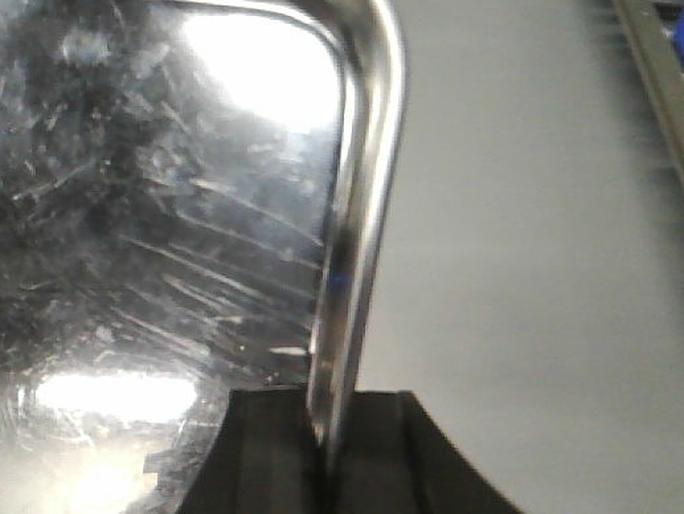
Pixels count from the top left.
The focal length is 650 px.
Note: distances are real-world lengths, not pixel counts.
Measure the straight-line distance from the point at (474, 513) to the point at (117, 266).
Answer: 11.7 centimeters
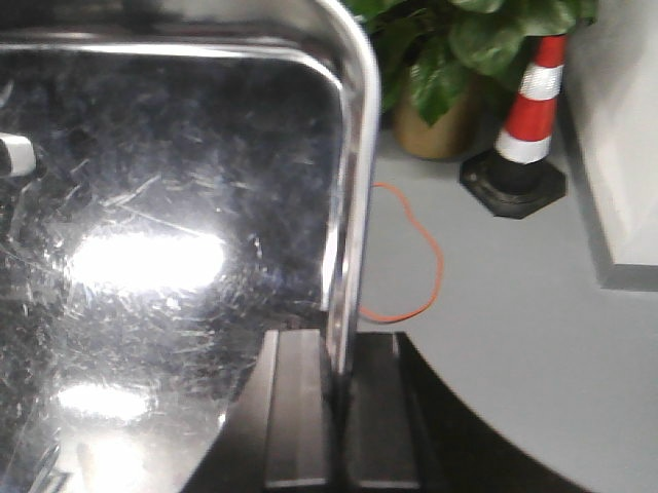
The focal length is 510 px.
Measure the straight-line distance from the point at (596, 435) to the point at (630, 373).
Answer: 20.9 centimeters
